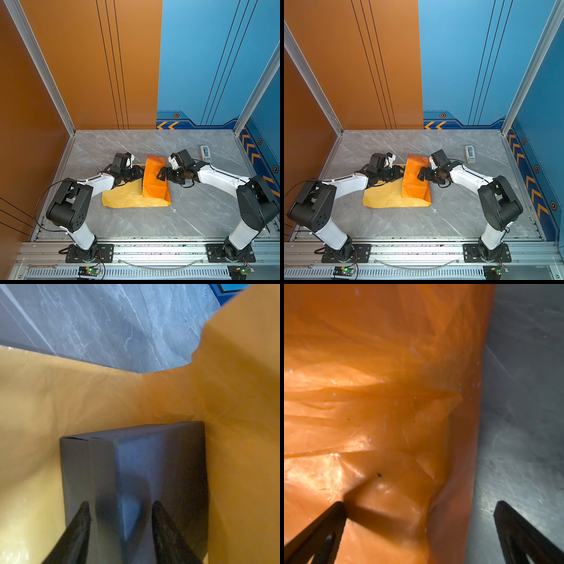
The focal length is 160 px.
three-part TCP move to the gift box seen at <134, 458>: 0.8 cm to the right / 2.9 cm up / 1.0 cm forward
